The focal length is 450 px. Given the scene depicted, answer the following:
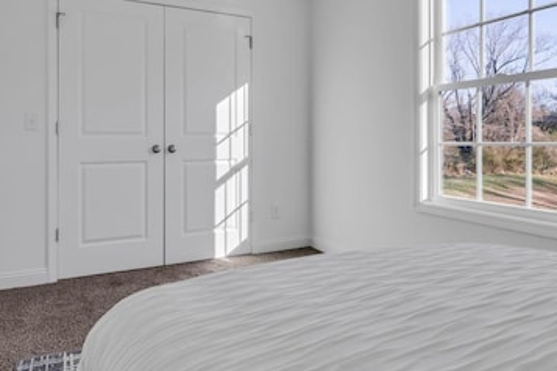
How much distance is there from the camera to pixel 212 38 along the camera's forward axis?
137 inches

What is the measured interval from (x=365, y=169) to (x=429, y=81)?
0.79 meters

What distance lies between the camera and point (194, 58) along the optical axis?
3.42 m

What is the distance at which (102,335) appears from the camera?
3.29 feet

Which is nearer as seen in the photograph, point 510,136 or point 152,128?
point 510,136

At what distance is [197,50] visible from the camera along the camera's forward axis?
3428 millimetres

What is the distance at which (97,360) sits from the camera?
95 cm

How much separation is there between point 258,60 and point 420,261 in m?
2.83

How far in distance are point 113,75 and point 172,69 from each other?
46 centimetres

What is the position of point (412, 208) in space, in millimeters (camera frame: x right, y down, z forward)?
(856, 129, 3104)

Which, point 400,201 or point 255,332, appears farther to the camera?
point 400,201

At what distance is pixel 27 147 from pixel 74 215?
570 mm

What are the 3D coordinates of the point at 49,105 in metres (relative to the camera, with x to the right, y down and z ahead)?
(-1.56, -0.55, 2.88)

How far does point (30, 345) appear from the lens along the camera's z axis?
7.10ft

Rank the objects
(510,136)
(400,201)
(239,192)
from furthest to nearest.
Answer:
(239,192) > (400,201) > (510,136)

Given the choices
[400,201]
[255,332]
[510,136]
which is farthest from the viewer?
[400,201]

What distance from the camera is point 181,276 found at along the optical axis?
128 inches

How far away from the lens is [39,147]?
2.89 metres

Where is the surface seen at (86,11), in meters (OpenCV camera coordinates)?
(-1.36, -1.23, 2.95)

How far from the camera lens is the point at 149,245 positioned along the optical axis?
3.39m

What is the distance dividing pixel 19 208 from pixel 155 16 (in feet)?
5.48

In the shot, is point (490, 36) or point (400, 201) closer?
point (490, 36)

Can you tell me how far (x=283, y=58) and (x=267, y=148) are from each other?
81 cm
